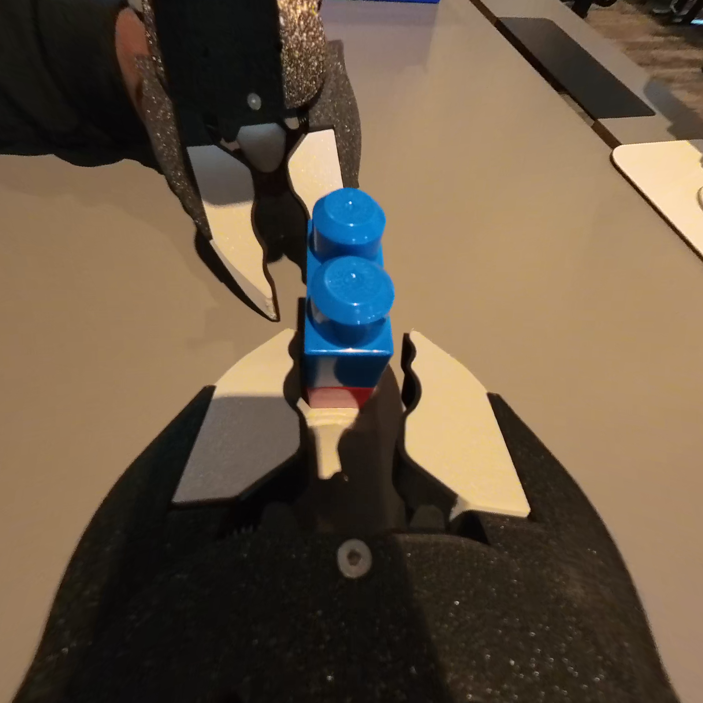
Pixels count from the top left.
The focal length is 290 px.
Q1. Estimate the distance between the camera and the dark mat near (578, 68).
A. 39.2 cm
B. 9.5 cm
C. 19.3 cm
A1. A

Q2. I need the actual distance from the white board near (662, 190) to the grey table near (513, 285), not the on-screen one.
A. 13.9 cm
B. 22.0 cm
A2. B

Q3. Is the red block near (357, 393) in front of the grey table near (513, 285), as seen from the camera?
A. No
B. Yes
A3. B

Q4. How far does the camera sit from the blue two-stud block near (348, 304)?
A. 8.9 cm
B. 13.4 cm
A4. A

Q5. Looking at this photo, what's the depth of the white board near (662, 190)?
A. 14.0 cm
B. 28.8 cm
A5. B

Q6. Which object lies further away from the lens, the point at (430, 167) or the point at (293, 297)?
A. the point at (430, 167)
B. the point at (293, 297)
A6. A

